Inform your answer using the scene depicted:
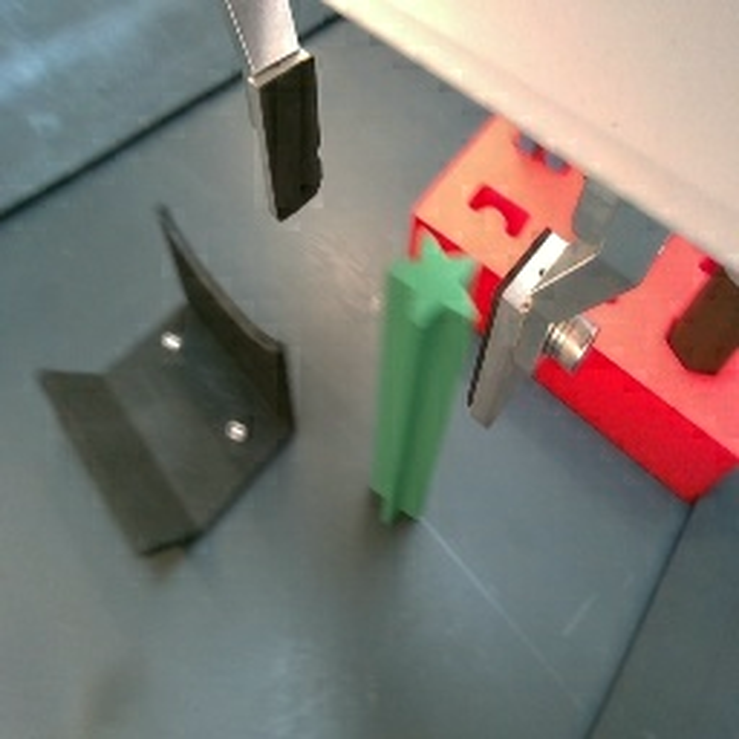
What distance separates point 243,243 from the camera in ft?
1.230

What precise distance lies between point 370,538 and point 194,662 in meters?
0.109

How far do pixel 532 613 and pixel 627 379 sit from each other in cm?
12.0

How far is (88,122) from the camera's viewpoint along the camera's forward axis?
40.5 cm

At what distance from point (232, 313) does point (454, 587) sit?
0.179 m

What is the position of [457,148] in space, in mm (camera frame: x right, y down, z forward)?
(94, -161, 436)

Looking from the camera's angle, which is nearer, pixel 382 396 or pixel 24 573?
pixel 382 396

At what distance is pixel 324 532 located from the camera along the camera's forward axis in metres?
0.274

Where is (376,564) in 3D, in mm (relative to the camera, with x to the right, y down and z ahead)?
(9, 87, 267)

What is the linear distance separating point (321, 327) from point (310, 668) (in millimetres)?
175

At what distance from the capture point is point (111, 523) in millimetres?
272

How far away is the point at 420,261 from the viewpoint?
166mm

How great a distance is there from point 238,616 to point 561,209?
0.300 meters

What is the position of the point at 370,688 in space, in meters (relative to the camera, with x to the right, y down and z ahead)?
(0.005, 0.128, 0.239)

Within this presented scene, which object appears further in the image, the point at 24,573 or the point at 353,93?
the point at 353,93

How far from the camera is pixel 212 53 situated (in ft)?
1.505

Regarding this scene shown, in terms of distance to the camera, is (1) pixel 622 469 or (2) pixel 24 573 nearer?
(2) pixel 24 573

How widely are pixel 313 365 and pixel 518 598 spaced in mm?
175

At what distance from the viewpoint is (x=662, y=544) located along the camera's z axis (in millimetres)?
276

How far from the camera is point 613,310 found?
289 mm

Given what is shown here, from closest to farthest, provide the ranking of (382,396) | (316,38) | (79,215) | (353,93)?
(382,396), (79,215), (353,93), (316,38)

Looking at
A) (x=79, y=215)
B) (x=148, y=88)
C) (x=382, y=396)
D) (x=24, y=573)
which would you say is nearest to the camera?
(x=382, y=396)

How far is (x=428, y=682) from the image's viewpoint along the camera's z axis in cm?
24.1
